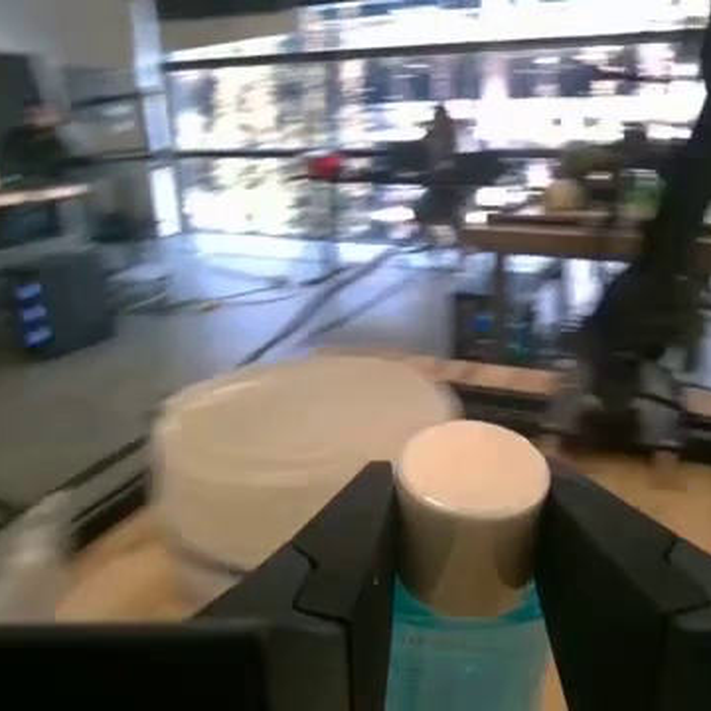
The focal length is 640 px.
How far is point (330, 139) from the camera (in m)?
4.815
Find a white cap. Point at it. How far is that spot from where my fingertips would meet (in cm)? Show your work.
Where the fingertips would meet: pixel (466, 473), depth ≈ 11.0 cm
White cap: pixel (471, 471), depth ≈ 9.4 cm
Ahead = object depth − fingertip depth = 9.4 − 11.0 = -1.6 cm
Right of the fingertips ≈ -0.1 cm
Down from the fingertips ≈ -0.3 cm
Distance = √(ahead² + right² + down²) = √((-1.6)² + (-0.1)² + (-0.3)²) = 1.6 cm
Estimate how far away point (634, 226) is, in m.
1.796
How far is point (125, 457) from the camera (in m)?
2.470
